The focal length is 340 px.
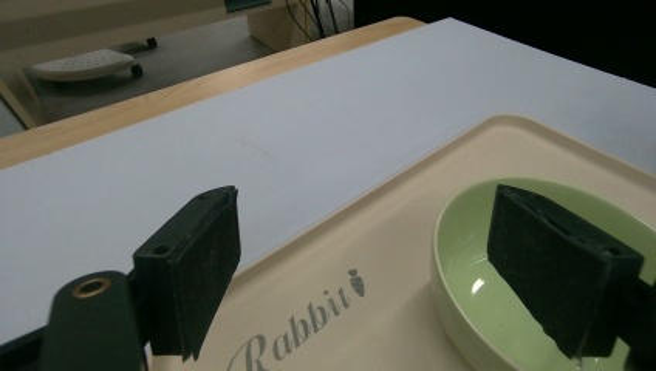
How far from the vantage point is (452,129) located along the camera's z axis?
0.343 m

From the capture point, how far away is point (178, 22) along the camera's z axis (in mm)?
1229

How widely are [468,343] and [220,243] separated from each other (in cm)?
12.3

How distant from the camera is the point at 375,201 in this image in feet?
0.867

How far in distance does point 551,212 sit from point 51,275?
28.1 centimetres

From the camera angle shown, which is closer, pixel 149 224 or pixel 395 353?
pixel 395 353

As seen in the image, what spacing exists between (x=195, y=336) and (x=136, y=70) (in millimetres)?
1912

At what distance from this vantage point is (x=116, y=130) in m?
0.336

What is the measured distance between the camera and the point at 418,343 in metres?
0.192

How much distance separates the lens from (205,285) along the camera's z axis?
76mm

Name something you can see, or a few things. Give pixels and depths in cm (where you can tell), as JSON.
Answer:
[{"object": "tray", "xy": [310, 271], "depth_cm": 22.3}, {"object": "bowl", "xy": [464, 308]}]

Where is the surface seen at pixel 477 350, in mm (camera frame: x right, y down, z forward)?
(64, 70, 142)

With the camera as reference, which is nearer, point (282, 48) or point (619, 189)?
point (619, 189)

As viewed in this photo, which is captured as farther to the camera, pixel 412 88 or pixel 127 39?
pixel 127 39

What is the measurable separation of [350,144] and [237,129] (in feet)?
0.380

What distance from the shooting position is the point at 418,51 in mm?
473

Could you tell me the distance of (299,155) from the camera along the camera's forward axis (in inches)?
12.26

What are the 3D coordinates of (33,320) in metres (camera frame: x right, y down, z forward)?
(-0.177, 0.081, 0.201)
